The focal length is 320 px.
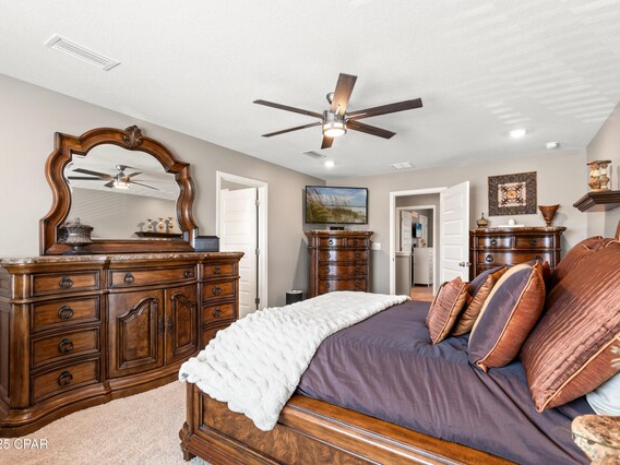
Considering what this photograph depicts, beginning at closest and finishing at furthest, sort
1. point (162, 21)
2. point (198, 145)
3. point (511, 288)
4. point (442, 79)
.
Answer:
point (511, 288) → point (162, 21) → point (442, 79) → point (198, 145)

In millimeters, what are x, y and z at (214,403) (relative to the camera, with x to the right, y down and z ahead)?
(-495, 891, 1691)

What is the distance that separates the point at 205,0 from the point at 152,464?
2.47 metres

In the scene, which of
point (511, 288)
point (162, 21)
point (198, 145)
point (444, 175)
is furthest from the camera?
point (444, 175)

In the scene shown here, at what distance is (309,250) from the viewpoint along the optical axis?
529cm

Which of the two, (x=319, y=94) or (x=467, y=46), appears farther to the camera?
(x=319, y=94)

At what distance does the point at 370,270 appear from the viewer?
571 cm

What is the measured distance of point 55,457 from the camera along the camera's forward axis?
1838 mm

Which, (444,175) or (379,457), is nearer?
(379,457)

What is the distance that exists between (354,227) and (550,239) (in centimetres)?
298

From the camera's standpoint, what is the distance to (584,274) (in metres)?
1.19

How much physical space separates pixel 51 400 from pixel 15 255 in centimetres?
111

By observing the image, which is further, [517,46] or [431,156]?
[431,156]

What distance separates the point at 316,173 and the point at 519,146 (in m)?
3.00

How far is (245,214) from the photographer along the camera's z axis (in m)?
4.89

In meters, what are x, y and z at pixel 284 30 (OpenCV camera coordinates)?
(-0.15, -1.19, 1.89)

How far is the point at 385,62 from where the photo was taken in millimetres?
2182

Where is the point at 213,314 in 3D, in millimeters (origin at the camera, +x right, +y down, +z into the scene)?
(-965, 829, 3261)

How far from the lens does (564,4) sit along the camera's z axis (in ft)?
5.33

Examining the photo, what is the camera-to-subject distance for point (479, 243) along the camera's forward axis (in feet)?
13.6

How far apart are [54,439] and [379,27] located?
3.12 metres

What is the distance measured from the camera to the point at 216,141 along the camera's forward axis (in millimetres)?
3952

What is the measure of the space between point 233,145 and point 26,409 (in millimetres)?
3111
